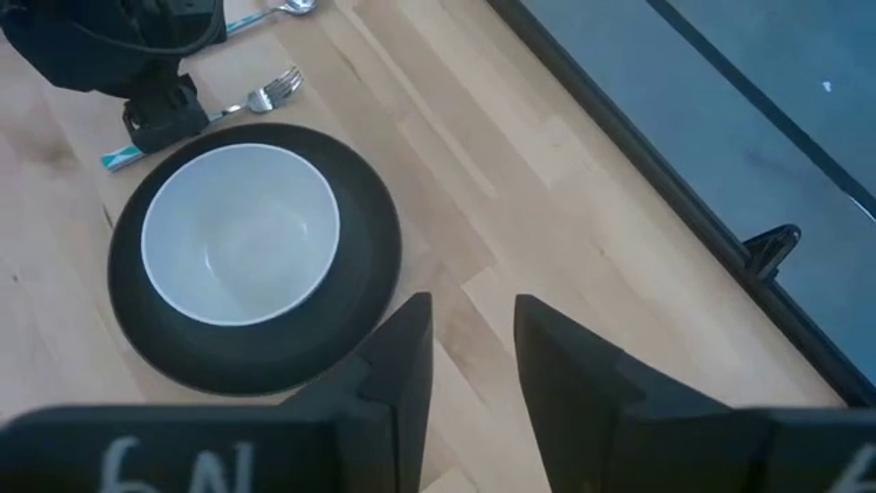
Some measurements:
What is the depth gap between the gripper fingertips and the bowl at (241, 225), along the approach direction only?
Approximately 11.3 in.

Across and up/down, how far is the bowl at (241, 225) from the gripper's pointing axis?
It's 7.4 in left and 2.7 in down.

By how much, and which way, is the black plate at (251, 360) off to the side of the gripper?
Approximately 6.3 in left.

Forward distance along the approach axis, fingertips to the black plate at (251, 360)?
That'd be 8.1 in.

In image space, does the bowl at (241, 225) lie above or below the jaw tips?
In the photo, the bowl at (241, 225) is above the jaw tips.

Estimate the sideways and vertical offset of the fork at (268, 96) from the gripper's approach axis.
Go 7.6 in left and 1.5 in up.

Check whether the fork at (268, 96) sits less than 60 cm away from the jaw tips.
yes

